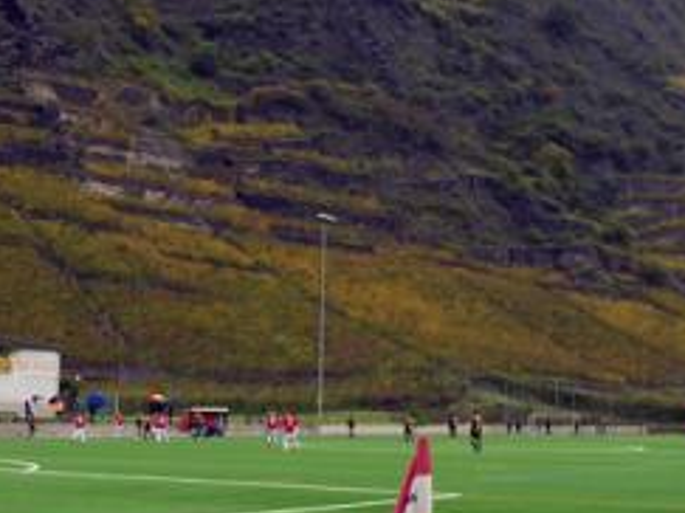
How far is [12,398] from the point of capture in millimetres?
63676

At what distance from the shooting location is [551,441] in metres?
60.1

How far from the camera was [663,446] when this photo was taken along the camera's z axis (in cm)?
5439

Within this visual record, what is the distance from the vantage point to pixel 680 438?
70.5 meters

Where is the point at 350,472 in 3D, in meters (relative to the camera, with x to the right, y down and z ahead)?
(0.22, 5.50, 30.80)

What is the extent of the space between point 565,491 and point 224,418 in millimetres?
40179

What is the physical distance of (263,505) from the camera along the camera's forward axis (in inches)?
818

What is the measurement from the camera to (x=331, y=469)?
32.0 metres

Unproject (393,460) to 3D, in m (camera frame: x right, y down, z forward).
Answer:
(1.57, 6.34, 37.33)

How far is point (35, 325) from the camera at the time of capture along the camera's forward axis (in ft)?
266

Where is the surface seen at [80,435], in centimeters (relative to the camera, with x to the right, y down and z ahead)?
(-1043, 724, 4973)

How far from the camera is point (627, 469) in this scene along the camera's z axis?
111 feet

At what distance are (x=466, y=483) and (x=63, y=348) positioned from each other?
5795 centimetres

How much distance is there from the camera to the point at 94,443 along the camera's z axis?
48.7m

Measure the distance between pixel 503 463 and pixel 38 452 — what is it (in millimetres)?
15327
